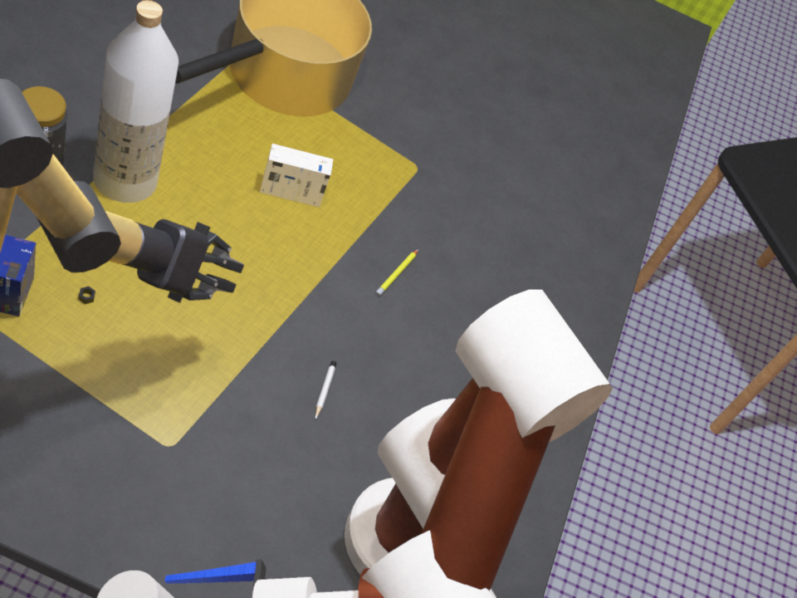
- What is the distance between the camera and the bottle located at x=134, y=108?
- 1.53 metres
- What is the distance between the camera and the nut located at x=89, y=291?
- 1.57 metres
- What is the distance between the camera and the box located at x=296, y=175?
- 1.71 metres
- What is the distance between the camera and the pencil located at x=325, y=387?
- 1.58 metres
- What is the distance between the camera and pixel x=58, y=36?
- 1.82 metres
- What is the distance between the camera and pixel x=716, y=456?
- 2.61 metres
